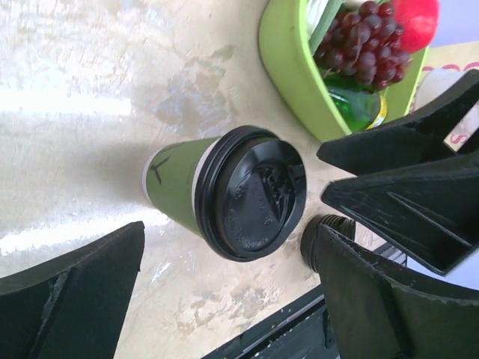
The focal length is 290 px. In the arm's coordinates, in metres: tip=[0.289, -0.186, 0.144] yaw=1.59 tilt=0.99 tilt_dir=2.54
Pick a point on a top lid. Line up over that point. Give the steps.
Top lid: pixel (257, 207)
Spot straight below the gripper: (202, 222)
Offset right in the picture ≈ 0.034 m
Offset up in the picture ≈ 0.005 m
Picture right, in the arm's axes = (cos(yaw), sin(yaw)) = (cos(1.59), sin(1.59)) = (-0.019, 1.000)
Picture up, in the arm's axes = (-sin(yaw), cos(yaw)) = (-1.000, -0.019)
Move = offset right × picture right + offset up × picture up = 0.034 × (-0.019, 1.000) + 0.005 × (-1.000, -0.019) = (-0.006, 0.034) m
New position = tip + move = (0.289, -0.186) + (-0.006, 0.034) = (0.283, -0.152) m
Length of the move = √((-0.006)² + 0.034²) = 0.035 m
Already lined up (within 0.02 m)? 0.035 ≥ 0.02, so no
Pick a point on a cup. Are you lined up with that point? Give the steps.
Cup: pixel (232, 187)
Spot straight below the gripper: (202, 222)
Offset right in the picture ≈ 0.012 m
Offset up in the picture ≈ 0.020 m
Picture right, in the arm's axes = (cos(yaw), sin(yaw)) = (cos(1.59), sin(1.59)) = (-0.019, 1.000)
Picture up, in the arm's axes = (-sin(yaw), cos(yaw)) = (-1.000, -0.019)
Move = offset right × picture right + offset up × picture up = 0.012 × (-0.019, 1.000) + 0.020 × (-1.000, -0.019) = (-0.020, 0.012) m
New position = tip + move = (0.289, -0.186) + (-0.020, 0.012) = (0.269, -0.174) m
Length of the move = √((-0.020)² + 0.012²) = 0.023 m
Lined up (within 0.02 m)? 0.023 ≥ 0.02, so no
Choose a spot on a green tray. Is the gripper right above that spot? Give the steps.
Green tray: pixel (285, 52)
Spot straight below the gripper: (202, 222)
Offset right in the picture ≈ 0.136 m
Offset up in the picture ≈ 0.138 m
Picture right, in the arm's axes = (cos(yaw), sin(yaw)) = (cos(1.59), sin(1.59)) = (-0.019, 1.000)
Picture up, in the arm's axes = (-sin(yaw), cos(yaw)) = (-1.000, -0.019)
Move = offset right × picture right + offset up × picture up = 0.136 × (-0.019, 1.000) + 0.138 × (-1.000, -0.019) = (-0.141, 0.133) m
New position = tip + move = (0.289, -0.186) + (-0.141, 0.133) = (0.148, -0.053) m
Length of the move = √((-0.141)² + 0.133²) = 0.194 m
Lined up (within 0.02 m)? 0.194 ≥ 0.02, so no
